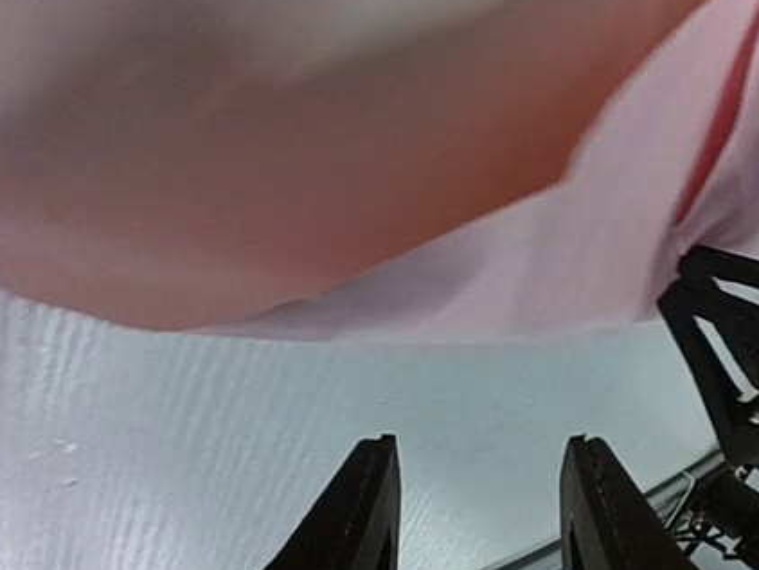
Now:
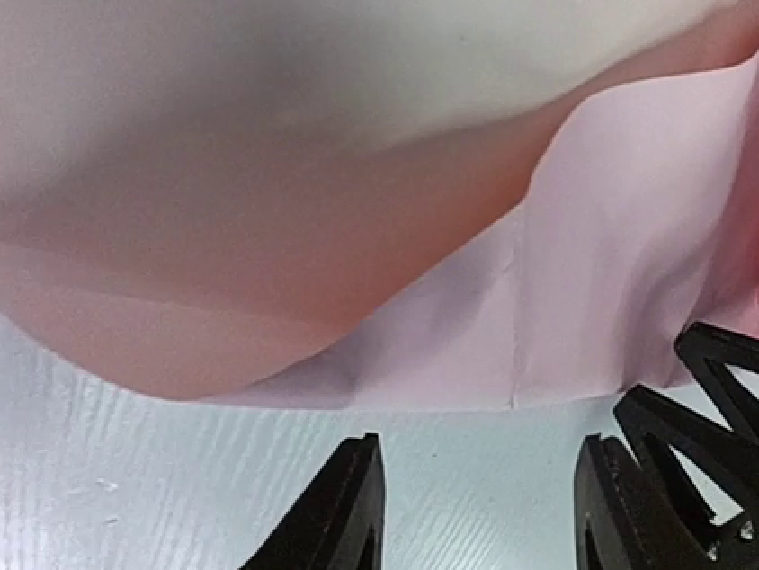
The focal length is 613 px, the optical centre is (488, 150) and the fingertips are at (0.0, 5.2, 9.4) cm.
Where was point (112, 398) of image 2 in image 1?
[68, 354]
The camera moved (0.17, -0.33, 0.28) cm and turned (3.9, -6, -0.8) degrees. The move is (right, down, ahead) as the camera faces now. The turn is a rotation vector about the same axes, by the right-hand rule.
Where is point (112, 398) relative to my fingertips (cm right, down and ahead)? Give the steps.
Same point in image 1: (68, 354)
Lens distortion: too large to triangulate
Depth ≈ 9.8 cm
Right of the camera ≈ -7.4 cm
Down from the camera ≈ 4.9 cm
Offset = (right, down, depth) - fingertips = (-7.4, 4.9, 9.8) - (0.0, 5.2, 9.4) = (-7.4, -0.3, 0.4) cm
Between the fingers? no
